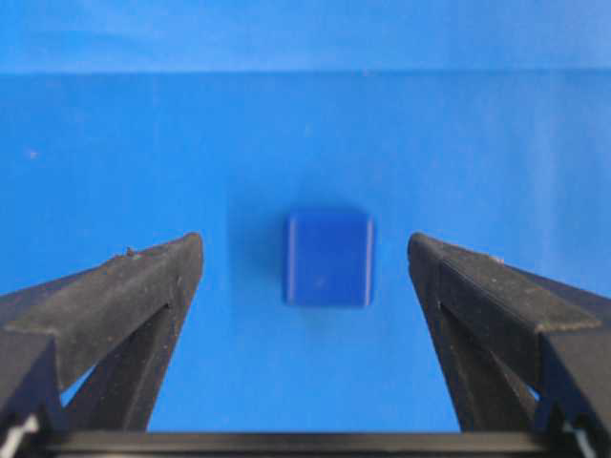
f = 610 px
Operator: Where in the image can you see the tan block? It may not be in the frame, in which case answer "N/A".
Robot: N/A
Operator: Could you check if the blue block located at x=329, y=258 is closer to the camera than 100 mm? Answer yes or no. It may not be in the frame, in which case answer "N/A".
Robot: No.
